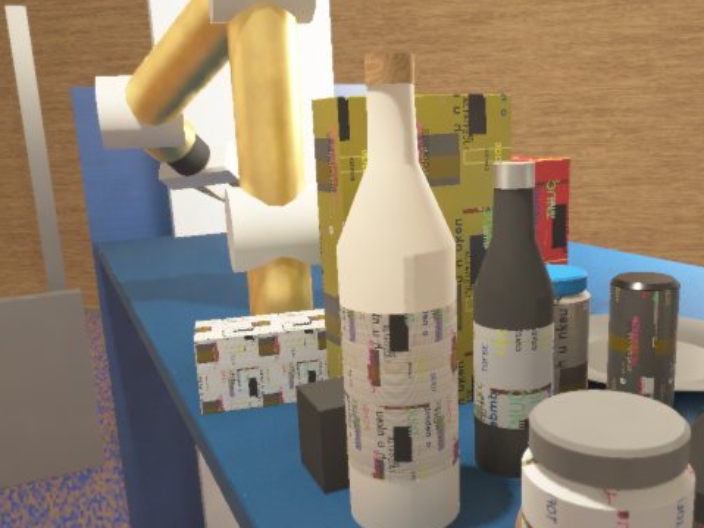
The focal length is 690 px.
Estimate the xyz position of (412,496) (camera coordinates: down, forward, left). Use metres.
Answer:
(0.148, 0.435, -0.039)

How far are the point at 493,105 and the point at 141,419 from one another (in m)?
1.575

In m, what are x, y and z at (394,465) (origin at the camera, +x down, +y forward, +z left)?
(0.127, 0.432, -0.027)

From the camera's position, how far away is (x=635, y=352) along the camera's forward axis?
0.530 m

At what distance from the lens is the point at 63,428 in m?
2.438

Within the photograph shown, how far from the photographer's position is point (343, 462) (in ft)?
1.646

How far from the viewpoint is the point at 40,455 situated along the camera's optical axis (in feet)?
7.944

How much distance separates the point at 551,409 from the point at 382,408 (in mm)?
181

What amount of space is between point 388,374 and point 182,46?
1.672 feet

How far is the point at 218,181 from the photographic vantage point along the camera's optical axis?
1.045m

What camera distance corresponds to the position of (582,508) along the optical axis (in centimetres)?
22.7

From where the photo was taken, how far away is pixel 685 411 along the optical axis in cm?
60.1

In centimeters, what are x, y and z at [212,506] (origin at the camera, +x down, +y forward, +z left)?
(69.3, 198.1, 39.7)

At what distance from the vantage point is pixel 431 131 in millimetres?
586

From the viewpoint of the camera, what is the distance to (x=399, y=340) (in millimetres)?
415

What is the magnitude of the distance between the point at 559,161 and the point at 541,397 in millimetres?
394
